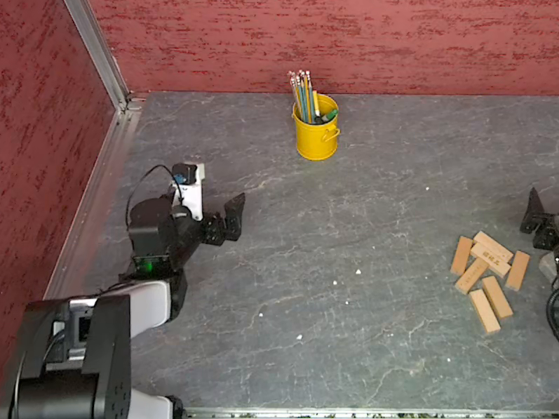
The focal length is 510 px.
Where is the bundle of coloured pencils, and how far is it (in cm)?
(308, 104), 105.3 cm
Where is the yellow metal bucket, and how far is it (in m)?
(316, 140), 1.060 m
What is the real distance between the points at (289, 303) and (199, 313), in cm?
15.9
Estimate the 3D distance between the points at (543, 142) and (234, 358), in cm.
79.9
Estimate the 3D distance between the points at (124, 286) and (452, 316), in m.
0.558
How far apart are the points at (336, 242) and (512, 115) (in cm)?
54.3
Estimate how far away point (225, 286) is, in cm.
93.1
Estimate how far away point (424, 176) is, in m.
1.094
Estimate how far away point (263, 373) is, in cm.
83.6
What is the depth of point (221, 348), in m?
0.860
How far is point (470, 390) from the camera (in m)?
0.825
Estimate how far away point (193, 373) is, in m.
0.836
